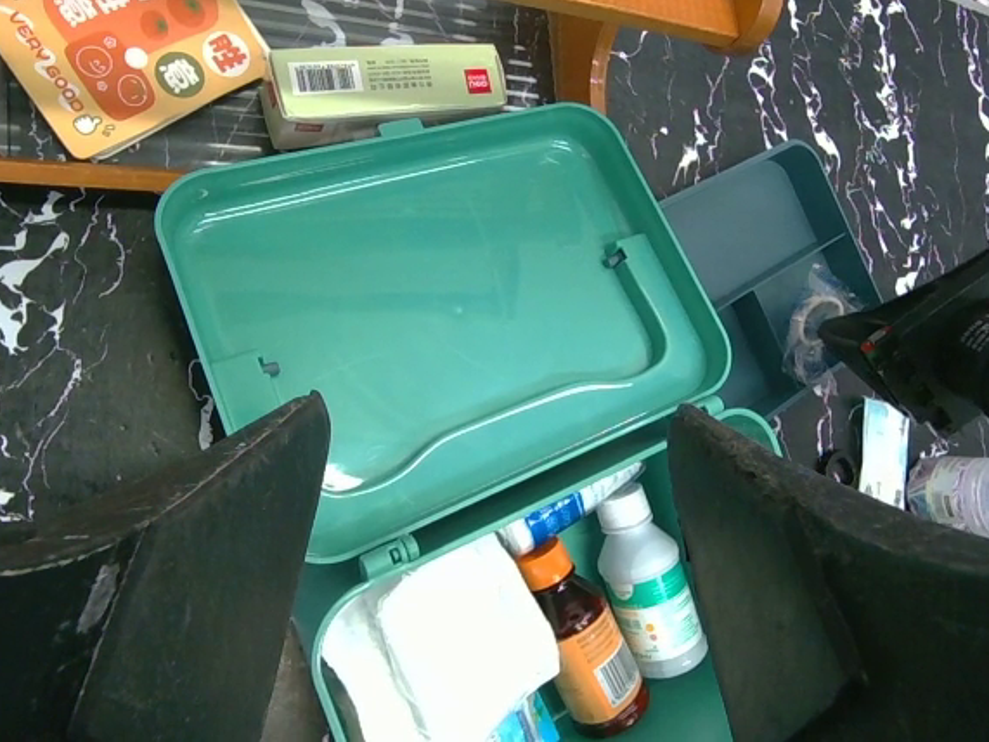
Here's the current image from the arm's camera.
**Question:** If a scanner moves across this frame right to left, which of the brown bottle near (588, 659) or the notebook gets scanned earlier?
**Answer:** the brown bottle

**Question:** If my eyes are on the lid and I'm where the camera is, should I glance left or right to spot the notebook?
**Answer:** left

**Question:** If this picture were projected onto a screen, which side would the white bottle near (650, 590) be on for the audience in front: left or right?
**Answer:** right

